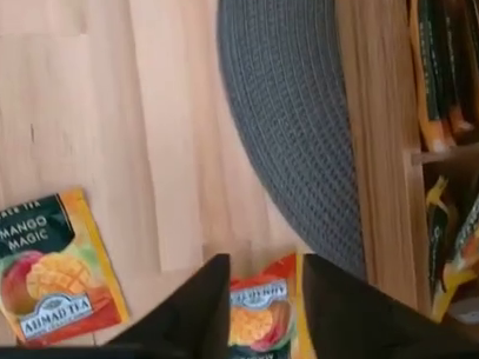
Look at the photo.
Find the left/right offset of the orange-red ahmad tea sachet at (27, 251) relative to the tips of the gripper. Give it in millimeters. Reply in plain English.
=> The TCP must translate sideways to align with the orange-red ahmad tea sachet at (27, 251), by 113 millimeters left.
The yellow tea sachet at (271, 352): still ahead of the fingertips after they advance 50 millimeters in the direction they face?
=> Yes.
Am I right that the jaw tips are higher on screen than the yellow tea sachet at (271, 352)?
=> Yes.
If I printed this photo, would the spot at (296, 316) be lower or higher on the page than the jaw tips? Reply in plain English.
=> In the photo, the spot at (296, 316) appears lower than the jaw tips.
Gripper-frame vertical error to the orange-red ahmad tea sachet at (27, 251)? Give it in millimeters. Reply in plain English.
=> The up/down offset of the orange-red ahmad tea sachet at (27, 251) from the tool axis, in gripper coordinates, is 30 millimeters down.
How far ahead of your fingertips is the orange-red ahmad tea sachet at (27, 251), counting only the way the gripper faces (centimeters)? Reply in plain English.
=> Along the gripper's pointing direction, the orange-red ahmad tea sachet at (27, 251) lies ahead of the fingertips by 7.3 centimeters.
